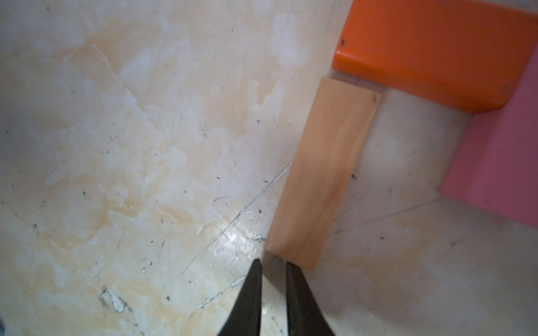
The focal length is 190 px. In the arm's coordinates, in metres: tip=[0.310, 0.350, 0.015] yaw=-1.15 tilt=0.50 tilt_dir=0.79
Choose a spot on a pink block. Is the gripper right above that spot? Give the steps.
Pink block: at (492, 176)
Going straight down, the gripper lands at: (273, 266)
Gap right in the image: about 0.082 m
Gap up in the image: about 0.048 m
Image right, in the arm's axes = (cos(yaw), sin(yaw)) = (cos(-1.15), sin(-1.15)) = (0.408, -0.913)
Image up, in the arm's axes = (-sin(yaw), cos(yaw)) = (0.913, 0.408)
Move = gap right * image right + gap up * image up = 0.082 * (0.408, -0.913) + 0.048 * (0.913, 0.408) = (0.077, -0.055) m
Goal = tip + move = (0.310, 0.350) + (0.077, -0.055) = (0.387, 0.295) m
Length of the move = sqrt(0.077^2 + (-0.055)^2) = 0.095 m
Lined up (within 0.02 m)? 0.095 >= 0.02, so no
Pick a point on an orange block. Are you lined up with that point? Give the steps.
Orange block: at (447, 50)
Going straight down, the gripper lands at: (273, 266)
Gap right in the image: about 0.066 m
Gap up in the image: about 0.089 m
Image right, in the arm's axes = (cos(yaw), sin(yaw)) = (cos(-1.15), sin(-1.15)) = (0.408, -0.913)
Image up, in the arm's axes = (-sin(yaw), cos(yaw)) = (0.913, 0.408)
Move = gap right * image right + gap up * image up = 0.066 * (0.408, -0.913) + 0.089 * (0.913, 0.408) = (0.108, -0.024) m
Goal = tip + move = (0.310, 0.350) + (0.108, -0.024) = (0.418, 0.326) m
Length of the move = sqrt(0.108^2 + (-0.024)^2) = 0.111 m
Lined up (within 0.02 m)? 0.111 >= 0.02, so no
